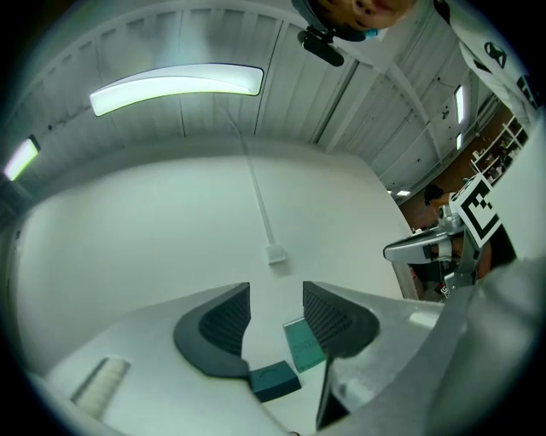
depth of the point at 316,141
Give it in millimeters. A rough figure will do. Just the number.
1461
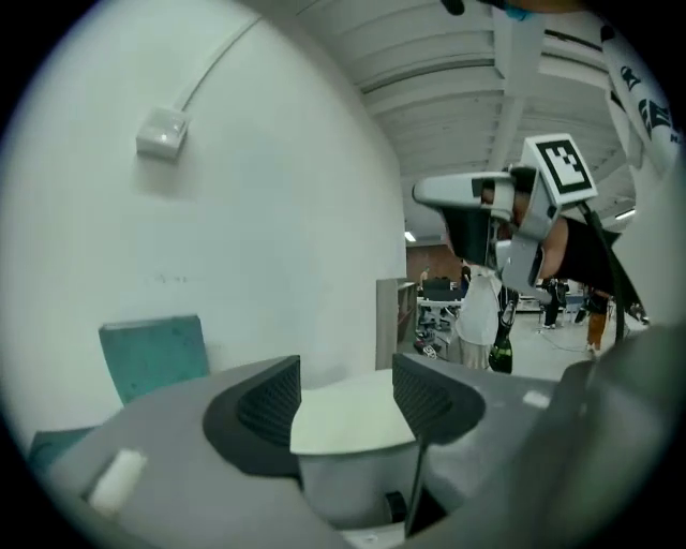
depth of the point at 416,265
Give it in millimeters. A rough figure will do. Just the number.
5507
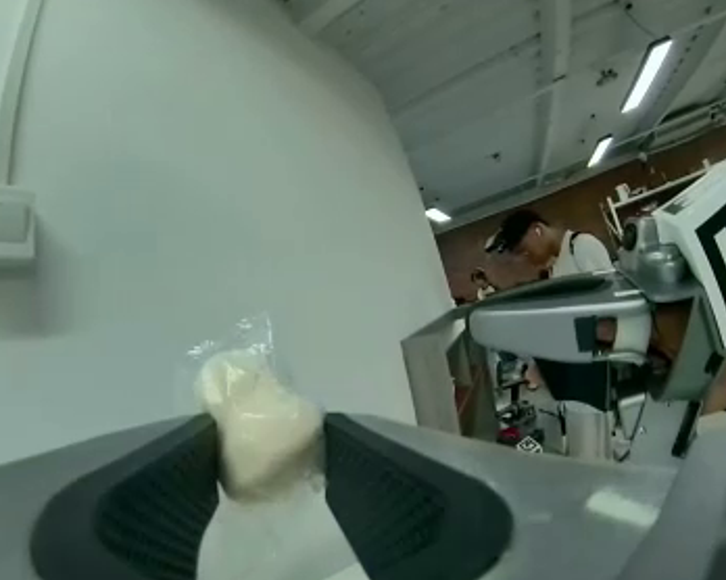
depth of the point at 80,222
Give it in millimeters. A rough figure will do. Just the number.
272
